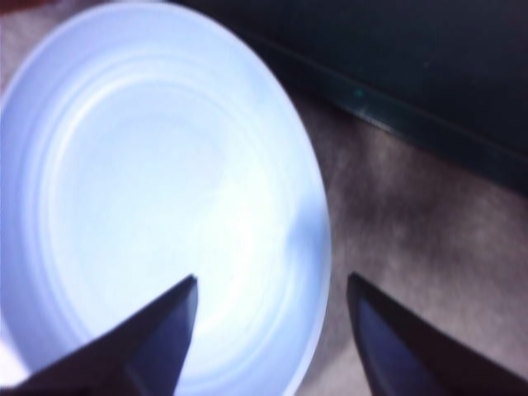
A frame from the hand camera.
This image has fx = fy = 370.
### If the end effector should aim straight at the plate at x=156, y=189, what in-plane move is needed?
Needs 2.2 inches to the left and 0.4 inches up to point at the plate at x=156, y=189.

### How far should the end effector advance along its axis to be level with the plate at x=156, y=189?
About 2.6 inches along the axis.

